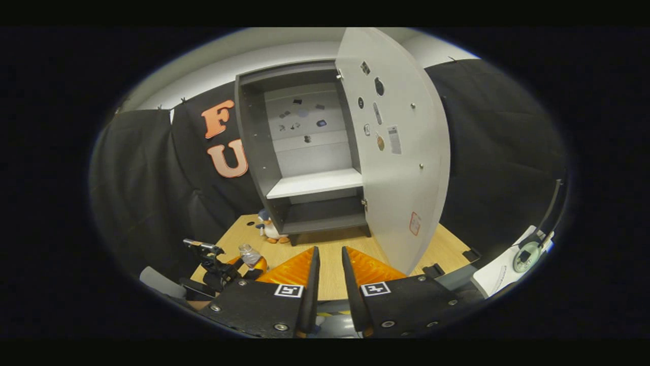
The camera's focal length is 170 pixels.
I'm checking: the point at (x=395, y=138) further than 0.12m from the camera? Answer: yes
